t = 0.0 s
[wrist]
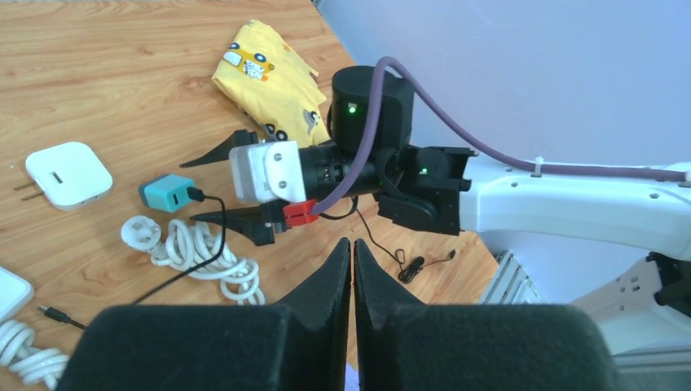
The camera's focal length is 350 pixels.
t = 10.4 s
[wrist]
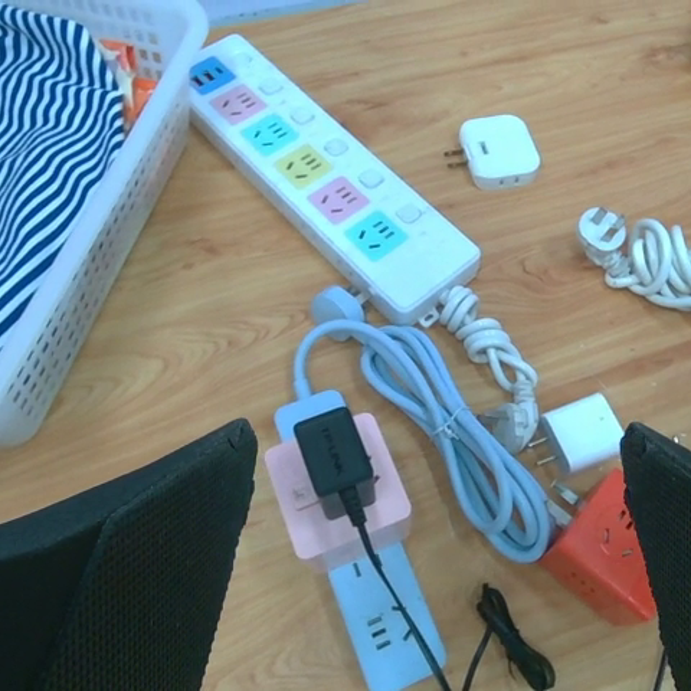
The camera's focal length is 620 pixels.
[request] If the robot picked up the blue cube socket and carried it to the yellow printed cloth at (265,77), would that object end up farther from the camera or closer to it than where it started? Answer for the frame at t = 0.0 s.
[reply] farther
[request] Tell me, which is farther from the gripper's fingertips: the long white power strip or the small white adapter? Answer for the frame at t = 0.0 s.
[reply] the small white adapter
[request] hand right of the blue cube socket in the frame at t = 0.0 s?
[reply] yes
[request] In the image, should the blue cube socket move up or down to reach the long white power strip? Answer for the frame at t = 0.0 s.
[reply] down
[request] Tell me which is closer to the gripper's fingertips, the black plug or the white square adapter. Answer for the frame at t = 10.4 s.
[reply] the black plug
